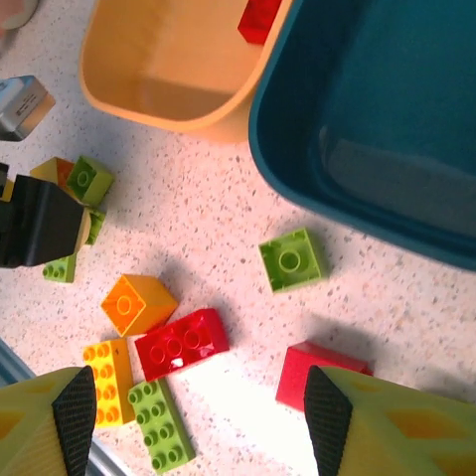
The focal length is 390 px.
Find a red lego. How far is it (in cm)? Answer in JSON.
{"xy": [185, 342], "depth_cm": 26.5}
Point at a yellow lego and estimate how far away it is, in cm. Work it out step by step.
Pixel: (138, 304)
Edges: (113, 323), (161, 284)
Size in pixels = sqrt((161 - 113)^2 + (323 - 284)^2) = 62 px
Real size ≈ 4.6 cm
Depth = focal length * real size / size in pixels = 390 * 4.6 / 62 = 28.9 cm
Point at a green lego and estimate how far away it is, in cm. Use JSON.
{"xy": [167, 441], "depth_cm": 27.7}
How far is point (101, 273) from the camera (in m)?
0.346
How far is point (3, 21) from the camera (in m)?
0.444
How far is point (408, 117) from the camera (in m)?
0.223
